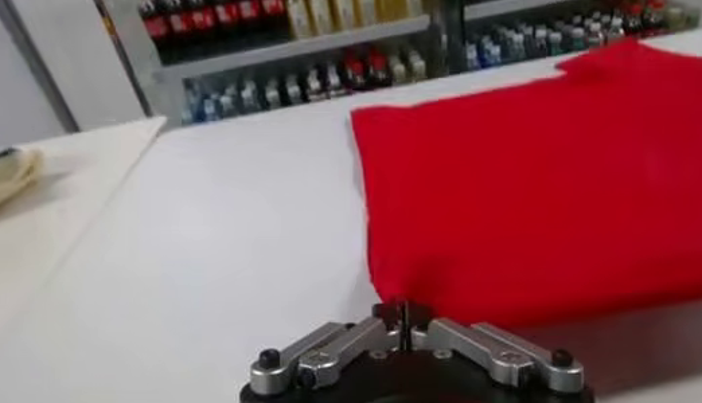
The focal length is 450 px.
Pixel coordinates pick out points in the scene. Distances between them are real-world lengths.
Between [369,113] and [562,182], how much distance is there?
11.54 inches

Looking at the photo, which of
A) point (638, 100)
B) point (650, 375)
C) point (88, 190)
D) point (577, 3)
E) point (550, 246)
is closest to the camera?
point (650, 375)

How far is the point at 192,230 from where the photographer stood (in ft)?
1.53

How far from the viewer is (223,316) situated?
0.36 meters

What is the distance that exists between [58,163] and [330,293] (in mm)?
560

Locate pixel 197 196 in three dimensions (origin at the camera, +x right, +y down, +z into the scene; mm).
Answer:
(-178, -5, 525)

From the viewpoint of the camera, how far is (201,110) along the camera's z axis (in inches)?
59.70

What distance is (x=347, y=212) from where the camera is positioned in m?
0.44

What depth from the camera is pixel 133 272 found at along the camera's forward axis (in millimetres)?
427

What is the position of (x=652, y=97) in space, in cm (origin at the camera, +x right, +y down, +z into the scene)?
(35.2, -12.1, 49.5)

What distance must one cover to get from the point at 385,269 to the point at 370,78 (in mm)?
1270

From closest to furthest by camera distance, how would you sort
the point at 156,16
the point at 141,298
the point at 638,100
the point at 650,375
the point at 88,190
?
the point at 650,375, the point at 141,298, the point at 638,100, the point at 88,190, the point at 156,16

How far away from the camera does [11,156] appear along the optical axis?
0.63 meters

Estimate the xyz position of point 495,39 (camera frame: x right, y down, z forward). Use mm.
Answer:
(521, -582, 1567)

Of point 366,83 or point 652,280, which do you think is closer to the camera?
point 652,280

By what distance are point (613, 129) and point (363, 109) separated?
1.035 ft

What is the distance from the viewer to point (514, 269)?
0.30 metres

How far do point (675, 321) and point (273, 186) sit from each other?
0.40 meters

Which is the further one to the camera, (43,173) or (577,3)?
(577,3)

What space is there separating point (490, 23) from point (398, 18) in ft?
1.46

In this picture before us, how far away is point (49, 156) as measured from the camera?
28.47 inches

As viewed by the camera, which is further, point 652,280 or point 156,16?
point 156,16

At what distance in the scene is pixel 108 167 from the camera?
644 mm
